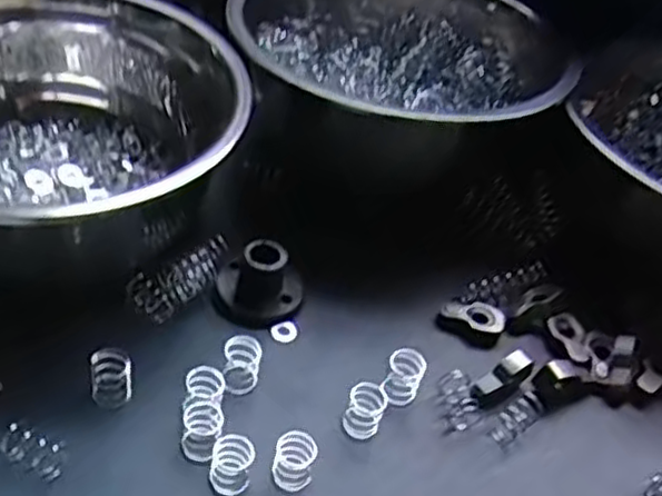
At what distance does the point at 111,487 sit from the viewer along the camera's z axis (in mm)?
295

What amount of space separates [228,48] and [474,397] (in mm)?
201

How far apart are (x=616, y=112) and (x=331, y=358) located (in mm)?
238

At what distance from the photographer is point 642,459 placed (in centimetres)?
35.0

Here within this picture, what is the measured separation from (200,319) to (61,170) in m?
0.11

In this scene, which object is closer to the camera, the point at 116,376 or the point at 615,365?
the point at 116,376

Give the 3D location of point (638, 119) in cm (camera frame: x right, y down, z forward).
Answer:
(17.9, -7.5, 47.8)

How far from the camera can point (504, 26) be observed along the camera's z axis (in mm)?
466

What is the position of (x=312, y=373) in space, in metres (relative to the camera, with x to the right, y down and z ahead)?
(-0.009, 0.056, 0.353)

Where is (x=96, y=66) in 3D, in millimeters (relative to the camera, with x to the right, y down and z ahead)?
(-113, -88, 380)

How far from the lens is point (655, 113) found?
1.586 ft

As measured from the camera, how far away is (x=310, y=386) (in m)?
0.35

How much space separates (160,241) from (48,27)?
110mm

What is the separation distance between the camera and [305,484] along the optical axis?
30.7 cm

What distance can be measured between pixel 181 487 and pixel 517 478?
13.7cm

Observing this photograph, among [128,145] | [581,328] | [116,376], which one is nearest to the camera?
[116,376]

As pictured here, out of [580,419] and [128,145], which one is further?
[128,145]

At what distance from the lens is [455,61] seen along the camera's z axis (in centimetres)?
48.3

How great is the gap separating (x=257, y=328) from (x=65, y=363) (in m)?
0.09

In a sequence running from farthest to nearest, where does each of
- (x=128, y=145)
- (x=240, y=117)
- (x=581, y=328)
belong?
(x=128, y=145), (x=581, y=328), (x=240, y=117)

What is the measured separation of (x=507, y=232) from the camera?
0.45 m

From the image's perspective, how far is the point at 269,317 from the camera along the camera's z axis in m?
0.36

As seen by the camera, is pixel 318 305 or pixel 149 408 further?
pixel 318 305
